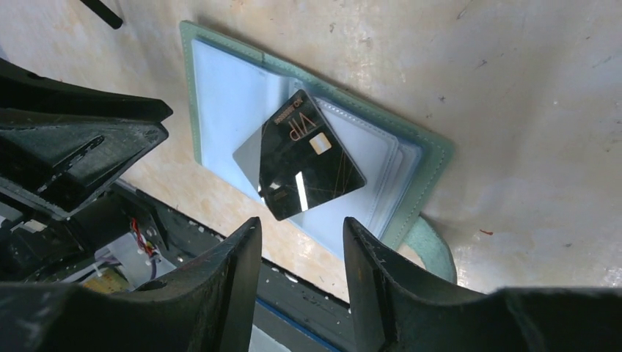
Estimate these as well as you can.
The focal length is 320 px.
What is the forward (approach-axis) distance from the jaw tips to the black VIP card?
Still 3.3 centimetres.
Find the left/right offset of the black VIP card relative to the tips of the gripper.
Looks like 0.3 centimetres to the right.
